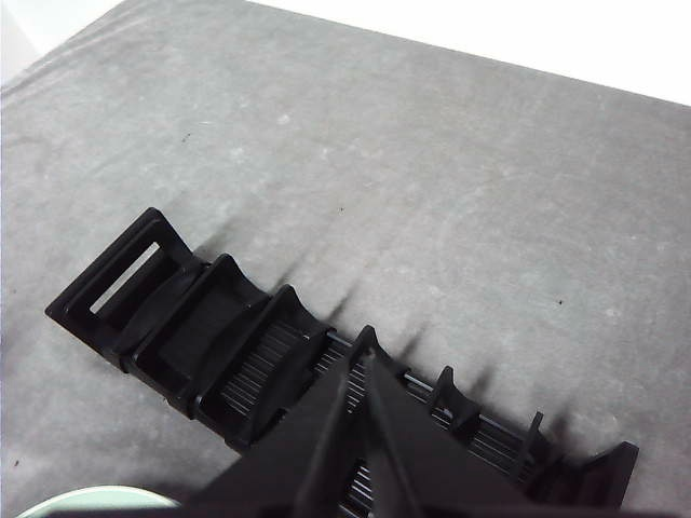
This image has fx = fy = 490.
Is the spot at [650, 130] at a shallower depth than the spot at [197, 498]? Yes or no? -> no
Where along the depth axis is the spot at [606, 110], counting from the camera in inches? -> 21.0 in
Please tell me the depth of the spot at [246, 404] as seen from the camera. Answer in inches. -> 13.8 in
